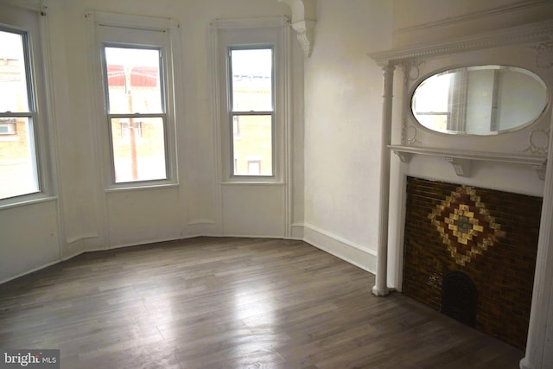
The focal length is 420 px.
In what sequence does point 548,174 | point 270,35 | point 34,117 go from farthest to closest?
1. point 270,35
2. point 34,117
3. point 548,174

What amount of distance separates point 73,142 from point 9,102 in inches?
27.6

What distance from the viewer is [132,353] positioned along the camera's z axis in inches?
105

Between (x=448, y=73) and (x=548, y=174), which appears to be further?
(x=448, y=73)

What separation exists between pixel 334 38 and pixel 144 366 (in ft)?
11.0

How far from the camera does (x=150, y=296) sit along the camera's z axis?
347cm

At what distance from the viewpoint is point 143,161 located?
483cm

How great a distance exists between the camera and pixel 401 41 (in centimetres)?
331

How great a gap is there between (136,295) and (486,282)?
2.66m

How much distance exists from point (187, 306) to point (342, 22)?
2.96 metres

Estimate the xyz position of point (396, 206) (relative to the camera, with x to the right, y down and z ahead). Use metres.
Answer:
(0.98, 0.18, 3.45)

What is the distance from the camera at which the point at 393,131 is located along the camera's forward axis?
11.2 feet

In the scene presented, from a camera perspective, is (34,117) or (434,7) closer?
(434,7)

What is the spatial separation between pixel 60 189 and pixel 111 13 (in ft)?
6.24

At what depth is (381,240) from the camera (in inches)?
135

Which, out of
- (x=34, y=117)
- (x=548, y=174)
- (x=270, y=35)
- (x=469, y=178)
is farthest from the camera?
(x=270, y=35)

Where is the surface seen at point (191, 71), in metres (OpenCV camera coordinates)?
(-0.97, -1.30, 4.83)

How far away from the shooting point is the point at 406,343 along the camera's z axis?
9.05 feet

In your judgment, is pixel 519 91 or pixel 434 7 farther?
pixel 434 7

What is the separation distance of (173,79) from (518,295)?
3.89 meters

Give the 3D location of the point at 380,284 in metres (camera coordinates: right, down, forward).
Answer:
(0.85, 0.82, 3.46)

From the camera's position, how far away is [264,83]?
4.89m

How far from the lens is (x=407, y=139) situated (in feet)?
10.6
